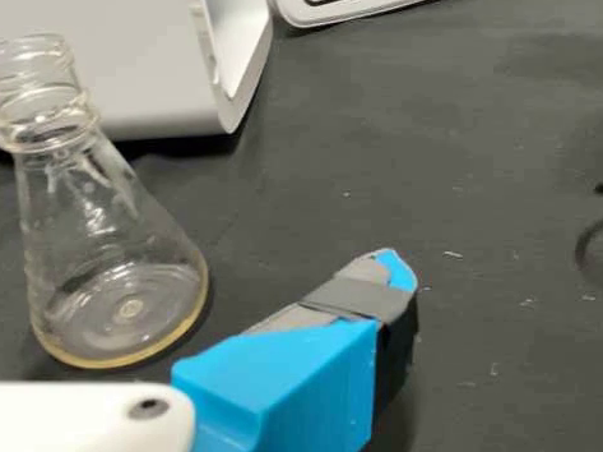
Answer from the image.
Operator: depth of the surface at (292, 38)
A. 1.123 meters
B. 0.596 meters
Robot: B
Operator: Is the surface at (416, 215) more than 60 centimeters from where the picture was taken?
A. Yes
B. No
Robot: B
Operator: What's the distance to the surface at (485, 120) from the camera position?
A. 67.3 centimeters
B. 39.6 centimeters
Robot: B
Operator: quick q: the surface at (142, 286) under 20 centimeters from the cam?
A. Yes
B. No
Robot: B
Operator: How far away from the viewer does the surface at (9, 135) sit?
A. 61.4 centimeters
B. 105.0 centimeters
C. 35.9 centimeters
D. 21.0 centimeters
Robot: D
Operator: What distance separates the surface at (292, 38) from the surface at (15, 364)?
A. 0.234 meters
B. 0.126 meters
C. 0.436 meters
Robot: C
